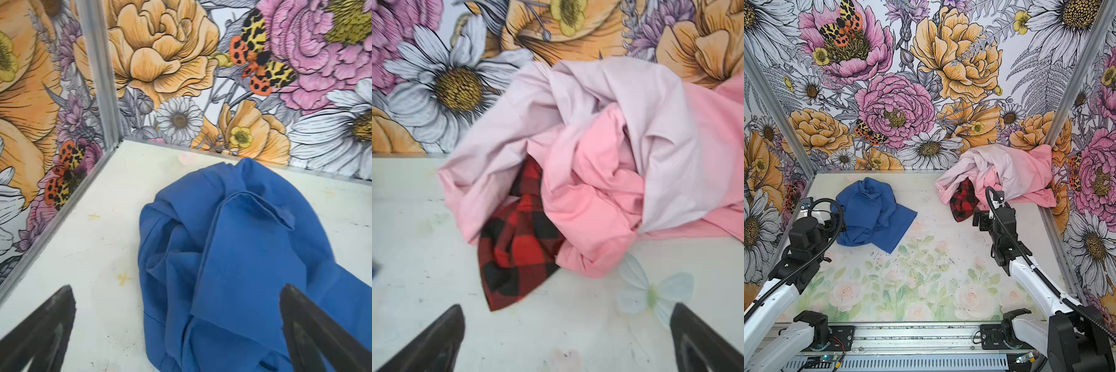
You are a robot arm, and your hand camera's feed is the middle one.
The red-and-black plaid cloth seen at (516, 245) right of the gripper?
No.
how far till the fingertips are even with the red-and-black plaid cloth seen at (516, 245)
About 6.4 in.
